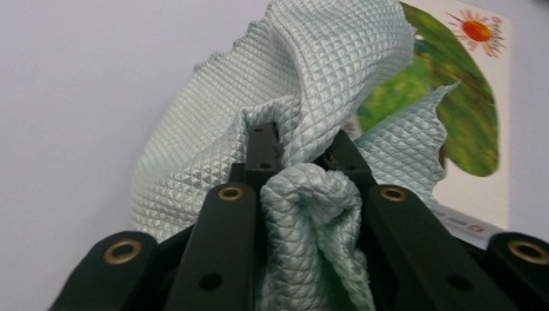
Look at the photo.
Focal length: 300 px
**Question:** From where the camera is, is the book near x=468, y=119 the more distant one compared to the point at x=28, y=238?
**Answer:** Yes

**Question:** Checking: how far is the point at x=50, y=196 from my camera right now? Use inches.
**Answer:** Roughly 6.1in from the viewpoint.

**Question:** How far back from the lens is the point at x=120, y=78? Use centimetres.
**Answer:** About 19.1cm from the camera.

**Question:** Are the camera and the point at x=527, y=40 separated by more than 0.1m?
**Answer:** Yes

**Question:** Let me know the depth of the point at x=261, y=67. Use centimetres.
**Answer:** Close to 13.5cm.

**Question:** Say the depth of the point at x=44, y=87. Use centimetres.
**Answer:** I'd estimate 18.4cm.

